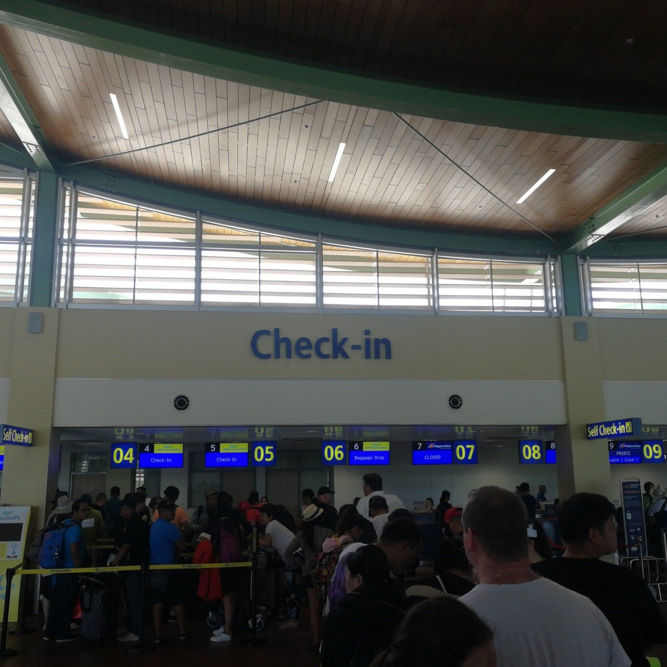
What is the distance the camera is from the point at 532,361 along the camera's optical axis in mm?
12695

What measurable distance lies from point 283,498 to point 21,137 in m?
11.4

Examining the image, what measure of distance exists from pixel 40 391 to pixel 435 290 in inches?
289

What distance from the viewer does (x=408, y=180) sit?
437 inches

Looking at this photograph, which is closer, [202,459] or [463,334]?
[463,334]

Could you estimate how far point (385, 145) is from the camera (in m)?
9.98

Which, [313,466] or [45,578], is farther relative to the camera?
[313,466]

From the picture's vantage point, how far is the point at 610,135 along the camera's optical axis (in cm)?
871

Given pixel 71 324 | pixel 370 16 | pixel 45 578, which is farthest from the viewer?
pixel 71 324

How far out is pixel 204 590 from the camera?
8516 millimetres

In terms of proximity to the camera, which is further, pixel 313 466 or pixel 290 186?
pixel 313 466

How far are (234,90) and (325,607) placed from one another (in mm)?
6459

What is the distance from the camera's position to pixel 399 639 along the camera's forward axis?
56.1 inches

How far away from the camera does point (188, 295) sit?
1230 centimetres

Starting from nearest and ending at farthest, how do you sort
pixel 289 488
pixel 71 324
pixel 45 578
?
pixel 45 578, pixel 71 324, pixel 289 488

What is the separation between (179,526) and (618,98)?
9.02 m

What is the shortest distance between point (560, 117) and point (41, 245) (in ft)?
28.6

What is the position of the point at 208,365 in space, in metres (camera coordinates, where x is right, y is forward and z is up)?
(-2.20, 11.89, -0.57)

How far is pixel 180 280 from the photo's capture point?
1230 cm

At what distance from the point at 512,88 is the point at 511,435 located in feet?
29.5

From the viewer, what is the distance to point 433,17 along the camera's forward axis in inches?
279

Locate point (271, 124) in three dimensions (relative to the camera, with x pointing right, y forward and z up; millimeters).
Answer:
(-896, 9711, 3006)

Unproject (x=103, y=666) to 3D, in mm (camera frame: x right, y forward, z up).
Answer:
(-2474, 7246, -3576)
